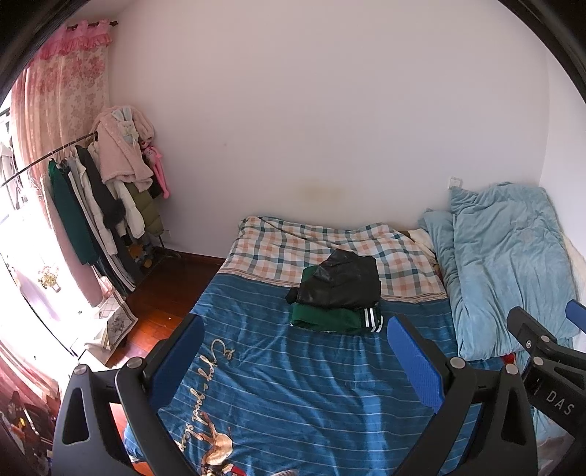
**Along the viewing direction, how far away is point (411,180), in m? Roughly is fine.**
1.2 m.

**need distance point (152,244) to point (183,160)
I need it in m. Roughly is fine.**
1.1 m.

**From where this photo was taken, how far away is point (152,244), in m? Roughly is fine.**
2.1 m.

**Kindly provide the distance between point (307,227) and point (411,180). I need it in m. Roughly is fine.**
0.8 m.

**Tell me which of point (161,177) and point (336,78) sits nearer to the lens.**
Point (336,78).

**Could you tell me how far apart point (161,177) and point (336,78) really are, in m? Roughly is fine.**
1.5 m.

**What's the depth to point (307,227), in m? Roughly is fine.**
1.5 m.

